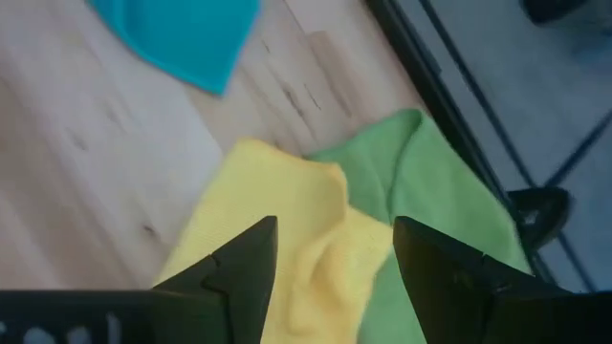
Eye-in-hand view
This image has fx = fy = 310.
distance left right from fingers to the green towel @ x=411, y=178?
right: 3.6 in

How much reach is still needed along the approach axis to get level with the green towel @ x=411, y=178?
7.5 in

Based on the wrist camera, what up or down move of the end effector aligns it with the yellow towel @ x=335, y=242?
down: 2.7 in

Determine if the end effector, advanced 6 in along its pointing direction, would still be short of the yellow towel @ x=335, y=242.
no

